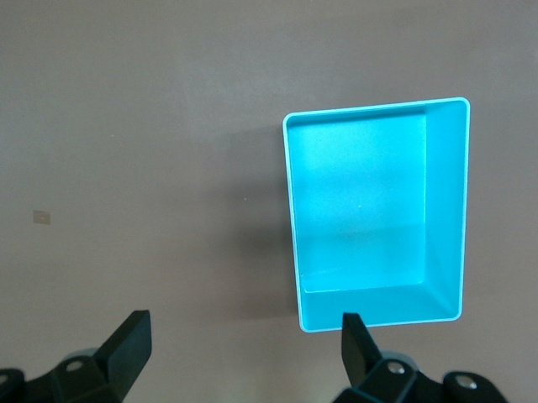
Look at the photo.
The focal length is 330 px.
Input: distance left right from fingers to the teal bin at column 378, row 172, in cm? Digits only. Use signs: + is left.
Output: -19.0
Input: Am I supposed to move up or down in my camera frame to point at the teal bin?
Output: up
Input: Find the distance between the teal bin and the camera. Report lengths in cm. Digits only.
Output: 53.1
